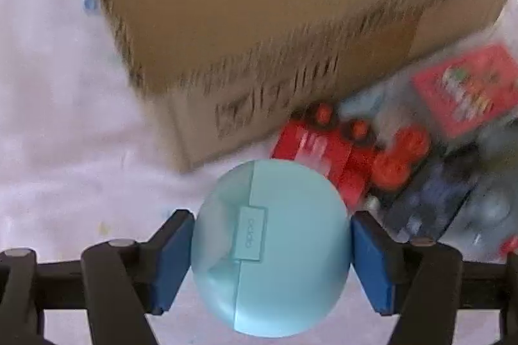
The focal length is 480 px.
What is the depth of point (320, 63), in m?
0.23
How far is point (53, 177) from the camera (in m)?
0.24
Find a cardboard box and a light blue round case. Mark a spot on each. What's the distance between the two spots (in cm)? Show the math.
Cardboard box: at (252, 8), depth: about 30.5 cm
Light blue round case: at (270, 260), depth: about 12.7 cm
Offset in the image plane: about 10.7 cm
Depth offset = 30.5 - 12.7 = 17.8 cm
Distance = sqrt(offset in the image plane^2 + depth offset^2) = sqrt(10.7^2 + 17.8^2) = 20.8 cm
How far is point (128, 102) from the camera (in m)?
0.28
